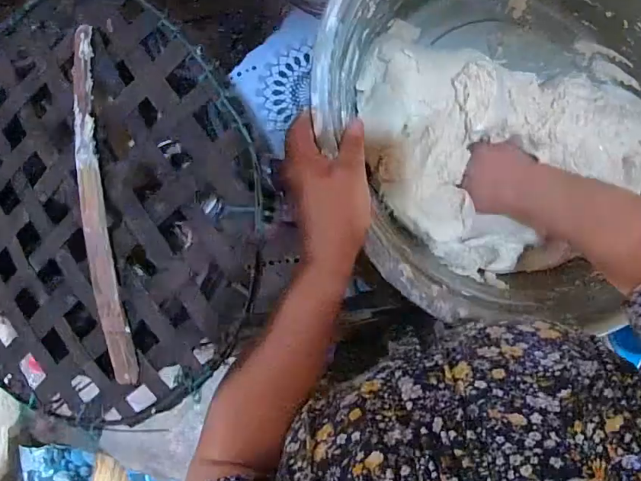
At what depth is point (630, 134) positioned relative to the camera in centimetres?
40.4

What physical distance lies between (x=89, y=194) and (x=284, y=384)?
7.83 inches

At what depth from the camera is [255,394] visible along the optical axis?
1.077ft

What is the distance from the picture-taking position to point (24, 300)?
34.4cm

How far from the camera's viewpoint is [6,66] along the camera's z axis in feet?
1.053

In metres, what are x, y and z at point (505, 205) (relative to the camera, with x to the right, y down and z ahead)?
(0.171, -0.031, 0.412)

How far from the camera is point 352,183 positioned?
33.0 cm

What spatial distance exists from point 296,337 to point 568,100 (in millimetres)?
364

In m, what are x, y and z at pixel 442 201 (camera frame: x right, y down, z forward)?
(0.114, -0.036, 0.426)

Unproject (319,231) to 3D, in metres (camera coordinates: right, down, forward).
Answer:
(-0.001, -0.007, 0.329)

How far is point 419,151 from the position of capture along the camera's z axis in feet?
1.403

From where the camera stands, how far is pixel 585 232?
0.328 meters

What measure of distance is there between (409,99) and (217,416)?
326 mm

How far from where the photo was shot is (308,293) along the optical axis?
1.087 ft

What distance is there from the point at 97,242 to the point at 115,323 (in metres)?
0.061

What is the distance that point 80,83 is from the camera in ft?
1.019
